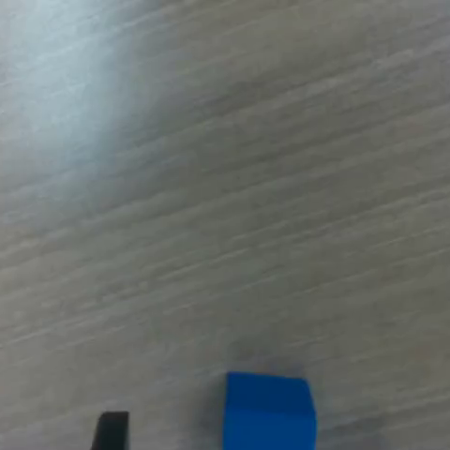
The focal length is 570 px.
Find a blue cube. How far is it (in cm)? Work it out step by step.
Location: (270, 410)
Edge pixels: (225, 411), (314, 411)
Size in the image = 314 − 225 = 89 px
Actual size ≈ 2.5 cm
Depth = focal length × actual size ÷ size in the image = 570 × 2.5 ÷ 89 = 16.0 cm
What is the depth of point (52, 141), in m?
0.187
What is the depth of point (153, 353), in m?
0.191
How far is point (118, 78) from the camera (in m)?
0.181
